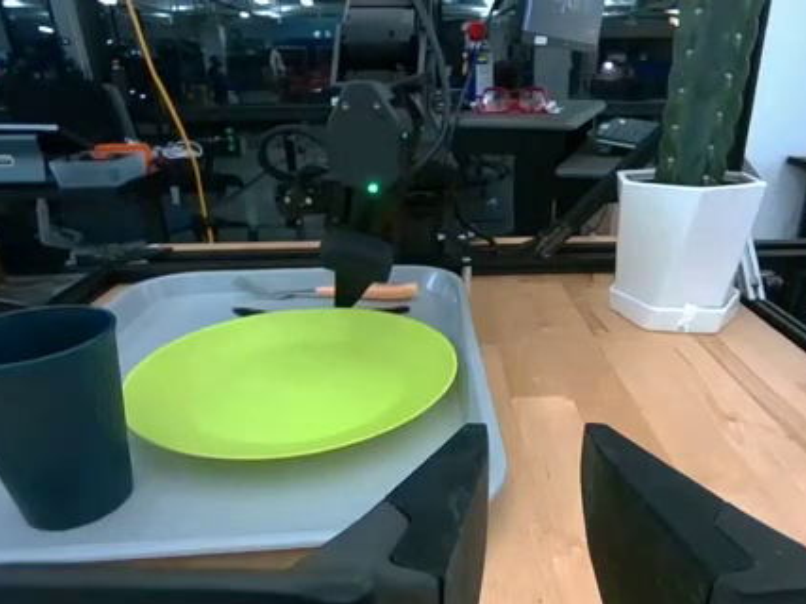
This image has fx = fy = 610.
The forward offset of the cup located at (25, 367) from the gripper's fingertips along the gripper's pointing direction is 164mm.
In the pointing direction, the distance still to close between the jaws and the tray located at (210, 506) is 201mm.
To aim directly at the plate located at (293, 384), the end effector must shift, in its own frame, down.
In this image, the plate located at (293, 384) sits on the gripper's left.
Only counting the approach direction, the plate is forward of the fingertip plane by 343mm.
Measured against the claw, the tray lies left.
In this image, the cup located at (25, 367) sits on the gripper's left.
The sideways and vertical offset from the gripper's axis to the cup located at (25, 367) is 221mm to the left and 50mm down.
